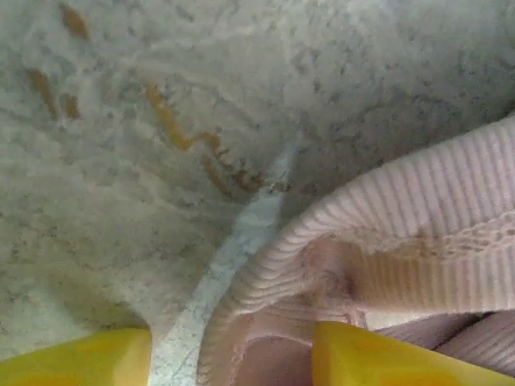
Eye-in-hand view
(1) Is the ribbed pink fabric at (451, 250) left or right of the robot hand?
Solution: right
